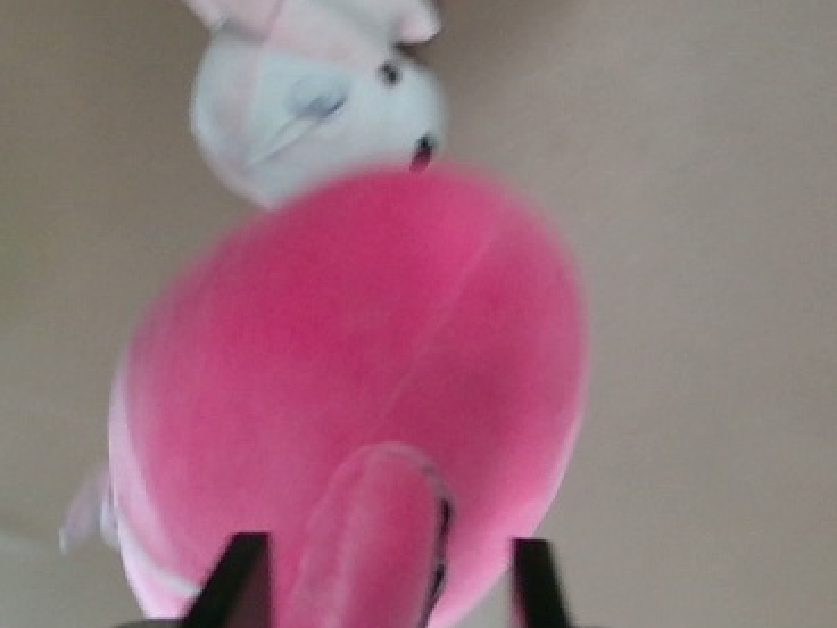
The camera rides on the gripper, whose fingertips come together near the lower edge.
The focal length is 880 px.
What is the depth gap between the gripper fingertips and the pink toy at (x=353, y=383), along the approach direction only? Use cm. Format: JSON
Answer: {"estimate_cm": 4.1}
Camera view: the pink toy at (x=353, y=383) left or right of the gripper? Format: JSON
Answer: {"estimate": "left"}
